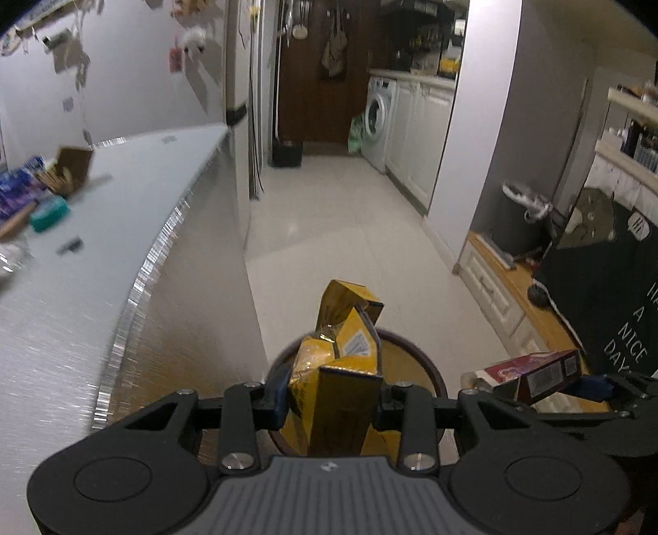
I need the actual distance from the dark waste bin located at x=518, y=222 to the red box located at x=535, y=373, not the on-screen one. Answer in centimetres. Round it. 118 cm.
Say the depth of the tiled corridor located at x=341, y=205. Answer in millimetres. 1904 mm.
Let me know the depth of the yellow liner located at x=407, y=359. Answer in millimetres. 457 mm.
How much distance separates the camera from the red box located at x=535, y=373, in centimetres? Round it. 17 cm.
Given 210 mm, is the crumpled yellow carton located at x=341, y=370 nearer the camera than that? Yes.
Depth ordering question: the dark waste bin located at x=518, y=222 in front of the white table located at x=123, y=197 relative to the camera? No.
